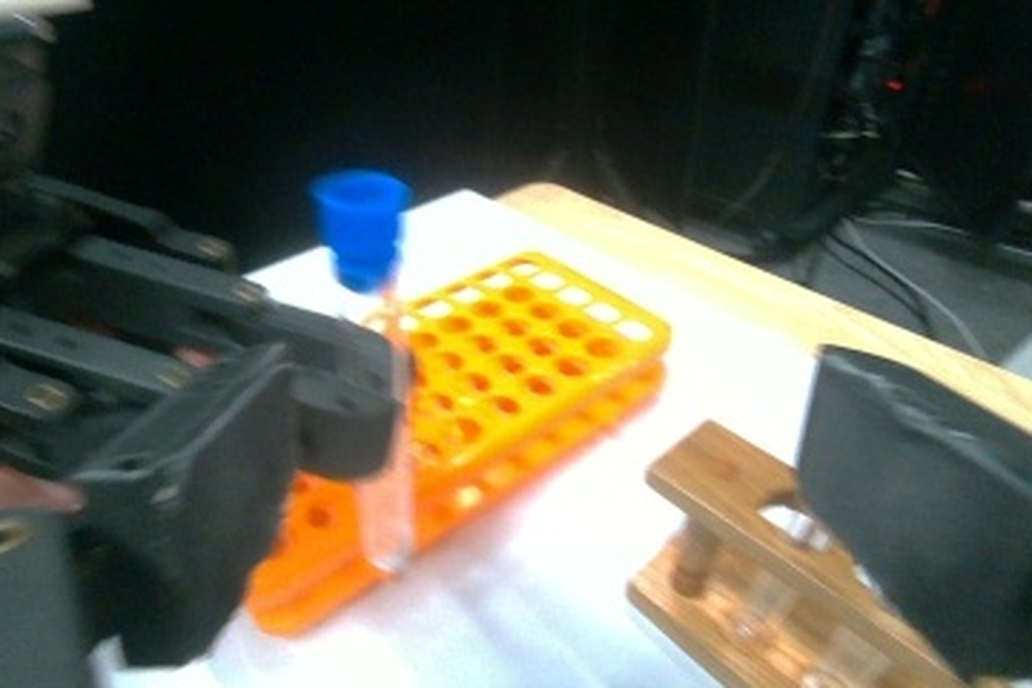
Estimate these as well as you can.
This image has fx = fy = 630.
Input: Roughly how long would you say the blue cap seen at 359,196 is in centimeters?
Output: ~2.1 cm
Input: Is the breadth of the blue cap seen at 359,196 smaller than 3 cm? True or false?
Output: True
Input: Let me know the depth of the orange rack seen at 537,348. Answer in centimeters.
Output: ~33.1 cm
